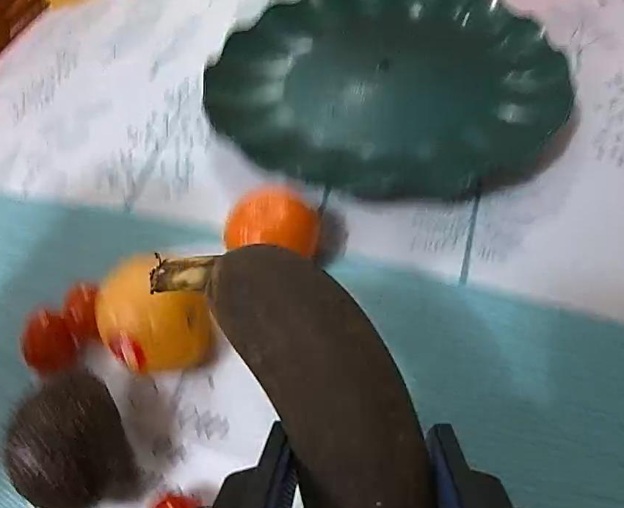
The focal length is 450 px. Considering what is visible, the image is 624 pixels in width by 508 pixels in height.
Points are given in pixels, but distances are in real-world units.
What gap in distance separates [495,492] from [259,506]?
0.150 feet

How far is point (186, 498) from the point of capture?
0.16 m

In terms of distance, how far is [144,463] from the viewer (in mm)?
191

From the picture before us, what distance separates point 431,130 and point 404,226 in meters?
0.07

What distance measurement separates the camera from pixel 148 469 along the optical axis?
0.19 meters

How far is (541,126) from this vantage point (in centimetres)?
22.4

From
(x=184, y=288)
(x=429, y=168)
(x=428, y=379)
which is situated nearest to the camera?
(x=184, y=288)

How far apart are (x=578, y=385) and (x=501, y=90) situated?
0.623ft

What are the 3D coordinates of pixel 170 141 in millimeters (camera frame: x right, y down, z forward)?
(-99, -80, 298)

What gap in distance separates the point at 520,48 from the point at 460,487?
11.81 inches

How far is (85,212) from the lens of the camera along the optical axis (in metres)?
0.28

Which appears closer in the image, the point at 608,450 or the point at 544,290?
the point at 608,450

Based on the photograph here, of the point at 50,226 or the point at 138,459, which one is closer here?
the point at 138,459

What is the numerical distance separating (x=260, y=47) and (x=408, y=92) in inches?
4.70

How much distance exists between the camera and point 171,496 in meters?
0.16

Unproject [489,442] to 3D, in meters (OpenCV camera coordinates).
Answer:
(0.075, 0.079, 0.168)

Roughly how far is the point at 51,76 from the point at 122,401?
390 mm

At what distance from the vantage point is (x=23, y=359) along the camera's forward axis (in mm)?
234

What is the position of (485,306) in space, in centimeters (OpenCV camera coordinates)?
(8.2, 2.4, 20.0)

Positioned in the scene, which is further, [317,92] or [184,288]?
[317,92]

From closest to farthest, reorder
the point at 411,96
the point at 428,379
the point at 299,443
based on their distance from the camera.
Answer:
the point at 299,443
the point at 428,379
the point at 411,96

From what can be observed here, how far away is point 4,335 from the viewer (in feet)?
0.81

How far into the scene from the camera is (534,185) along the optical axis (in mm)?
230
